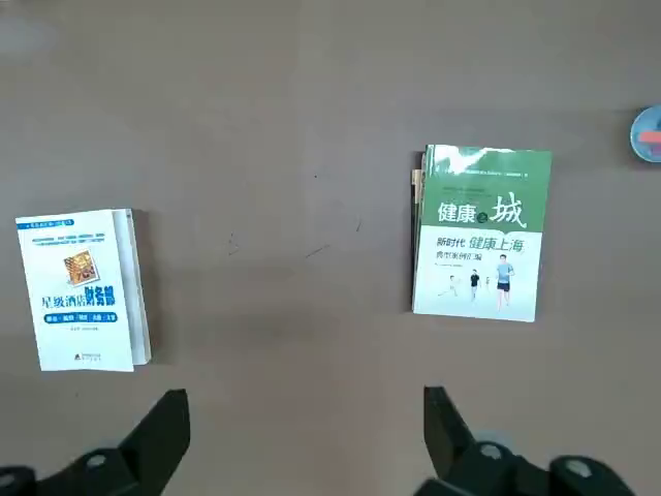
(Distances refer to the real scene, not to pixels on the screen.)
(1) Please give distance of point (516, 351) from point (539, 388). Tell me briefly.
Solution: Somewhere around 0.070 m.
(2) Please give distance of point (268, 458) from point (638, 74). Tell me briefly.
Solution: Somewhere around 0.806 m.
(3) Please give distance of point (429, 209) from point (604, 24). Tell me briefly.
Solution: Somewhere around 0.367 m.
(4) Guess how far point (268, 458) is from the lens. Tell me briefly.
Solution: Around 0.641 m.
(5) How far is point (516, 351) from me, looking through this camera? Answer in a sentence.
Solution: Point (516, 351) sits about 0.616 m away.
(6) How far from the camera would you say point (539, 388) is? Tell me briefly.
Solution: Maybe 0.621 m.
(7) what depth is point (638, 74) at
Tell me briefly.
Solution: About 0.574 m.
(8) Can you tell if point (469, 465) is more than 0.05 m away from the camera?
Solution: yep
